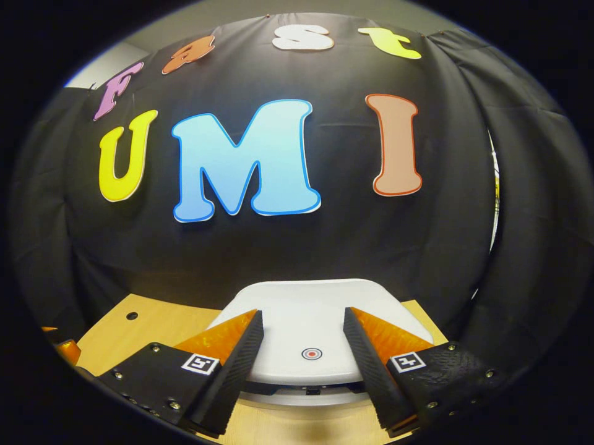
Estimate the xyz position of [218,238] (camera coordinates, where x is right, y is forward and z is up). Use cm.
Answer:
(-19.2, 45.7, -4.3)

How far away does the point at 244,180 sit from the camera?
15.98 inches

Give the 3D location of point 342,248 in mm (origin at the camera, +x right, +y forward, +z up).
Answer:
(113, 479, -74)

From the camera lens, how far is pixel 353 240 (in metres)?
0.476

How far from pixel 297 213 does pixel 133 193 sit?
488 mm

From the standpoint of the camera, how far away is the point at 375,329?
10.2 centimetres

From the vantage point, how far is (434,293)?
50.9 cm

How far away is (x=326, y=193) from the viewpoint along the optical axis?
429 mm

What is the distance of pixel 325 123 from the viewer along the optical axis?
1.277ft

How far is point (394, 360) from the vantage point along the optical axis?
0.193ft

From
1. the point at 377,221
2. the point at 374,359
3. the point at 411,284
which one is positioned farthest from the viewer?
the point at 411,284

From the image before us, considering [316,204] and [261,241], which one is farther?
[261,241]

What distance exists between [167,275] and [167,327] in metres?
0.198

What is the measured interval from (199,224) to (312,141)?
1.135 feet

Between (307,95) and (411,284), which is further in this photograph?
(411,284)

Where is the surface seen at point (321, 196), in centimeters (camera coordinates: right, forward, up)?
(5.4, 43.1, 6.6)

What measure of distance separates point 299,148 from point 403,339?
16.08 inches

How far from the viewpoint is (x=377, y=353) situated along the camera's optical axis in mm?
73

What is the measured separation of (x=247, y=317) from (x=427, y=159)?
56.0 cm

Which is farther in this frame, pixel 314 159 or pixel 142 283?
pixel 142 283

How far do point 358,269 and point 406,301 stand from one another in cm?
27.8

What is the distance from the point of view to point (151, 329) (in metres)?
0.414

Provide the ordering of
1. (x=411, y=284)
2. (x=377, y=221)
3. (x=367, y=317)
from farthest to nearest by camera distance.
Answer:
1. (x=411, y=284)
2. (x=377, y=221)
3. (x=367, y=317)
